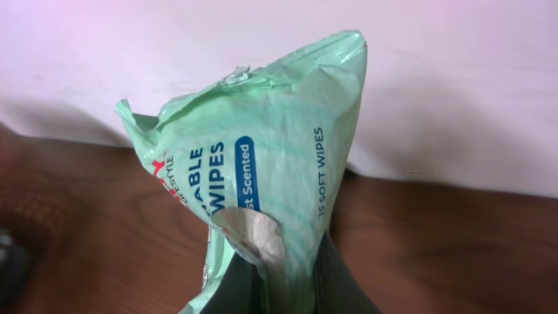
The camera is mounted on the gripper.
Q1. What distance separates the surface at <91, 51> from the surface at <265, 296>?
A. 860 mm
B. 407 mm
A1. B.

Q2. So how far away from us is the surface at <265, 296> in this picture?
A. 260 mm
B. 69 mm
C. 134 mm
A2. B.

Q3. whats closer to the camera the surface at <446, 302> or the surface at <345, 78>
A. the surface at <446, 302>
B. the surface at <345, 78>
A3. B.

Q4. Hey, which is nearer the camera, the surface at <64, 39> or the surface at <275, 164>?
A. the surface at <275, 164>
B. the surface at <64, 39>
A4. A.

Q5. Say how far the surface at <350, 268> is from the surface at <64, 39>.
A. 261 mm
B. 448 mm
C. 768 mm
D. 1316 mm
A5. B.

Q6. Quick one: depth of the surface at <91, 51>?
A. 768 mm
B. 357 mm
A6. B.

